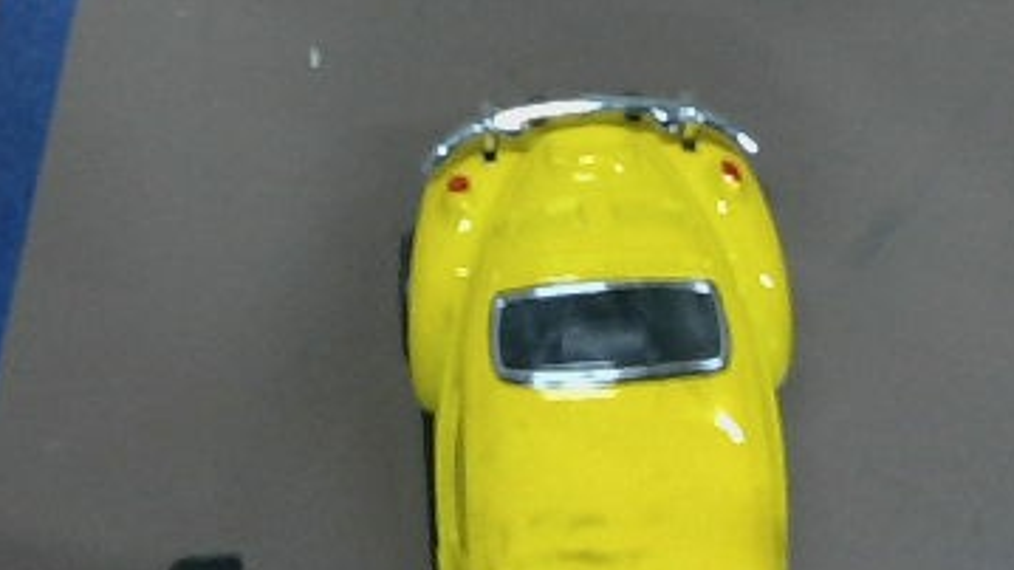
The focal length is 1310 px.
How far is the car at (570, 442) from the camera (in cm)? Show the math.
True size ~ 4.0 cm
Edge pixels: (427, 447), (782, 436)
Size in pixels = sqrt((782 - 427)**2 + (447 - 436)**2) = 355 px
Depth = focal length * true size / size in pixels = 1310 * 4.0 / 355 = 14.8 cm
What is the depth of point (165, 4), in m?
0.170
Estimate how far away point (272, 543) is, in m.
0.180
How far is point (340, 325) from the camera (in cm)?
17.6
